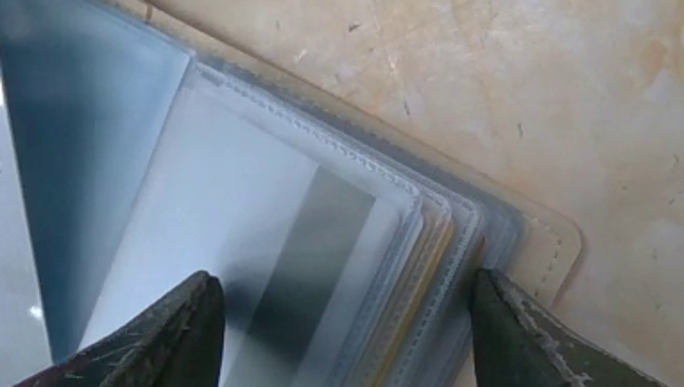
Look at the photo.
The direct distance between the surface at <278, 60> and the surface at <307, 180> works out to 3.4 cm.
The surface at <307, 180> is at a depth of 14.1 cm.
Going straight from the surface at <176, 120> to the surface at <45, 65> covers 4.1 cm.
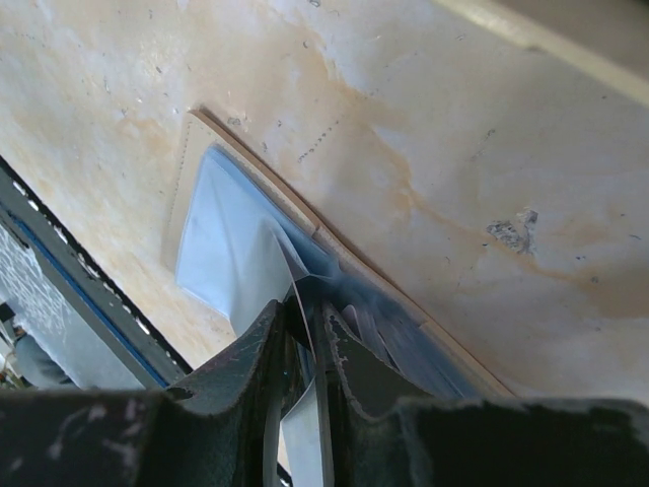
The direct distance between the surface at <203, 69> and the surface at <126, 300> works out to 24.0 cm.
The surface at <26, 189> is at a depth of 32.0 cm.
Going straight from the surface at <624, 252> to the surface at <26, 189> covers 36.9 cm.
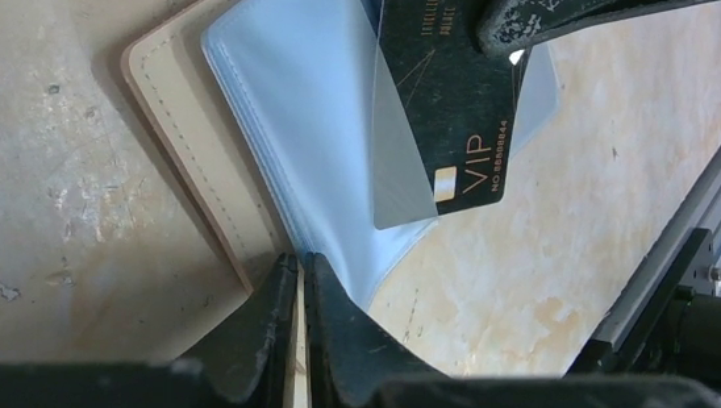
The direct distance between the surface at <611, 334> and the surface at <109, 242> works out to 31.4 cm.
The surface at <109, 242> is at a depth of 11.8 cm.
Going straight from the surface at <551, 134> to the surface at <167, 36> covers 20.0 cm.
